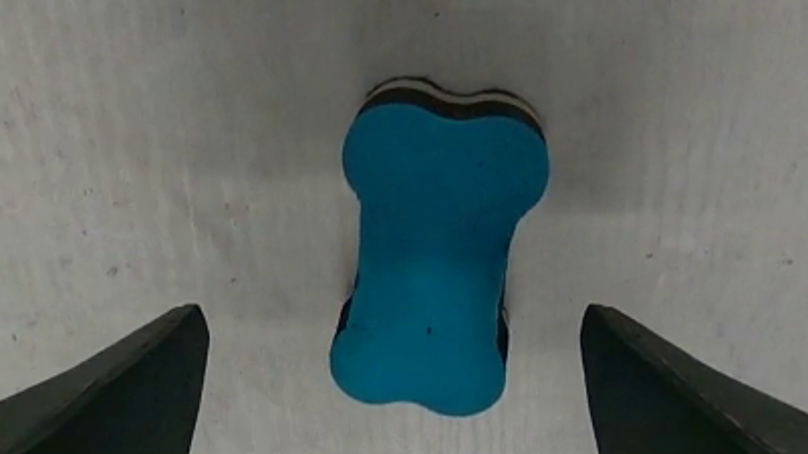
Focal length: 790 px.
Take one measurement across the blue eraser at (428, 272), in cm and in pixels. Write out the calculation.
Physical size ≈ 6.8 cm
Opposite edges: (408, 401), (456, 96)
Apparent size = √((456 - 408)² + (401 - 96)²) = 309 px
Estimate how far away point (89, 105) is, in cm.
17.6
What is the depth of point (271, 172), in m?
0.179
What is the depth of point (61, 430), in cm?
8.8
